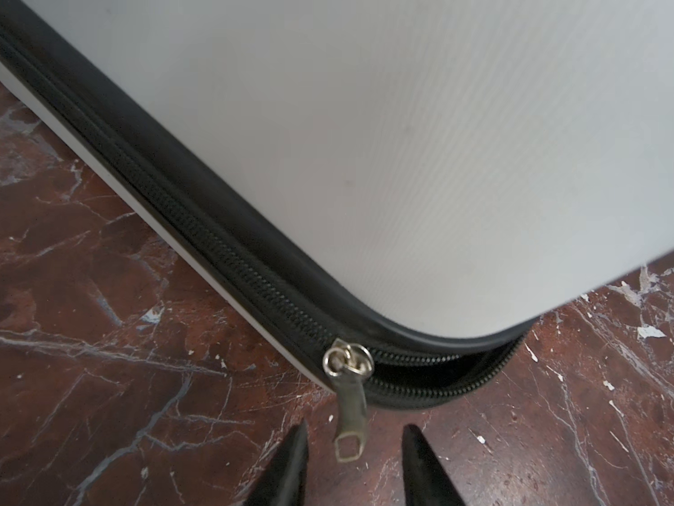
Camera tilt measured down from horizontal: 60 degrees
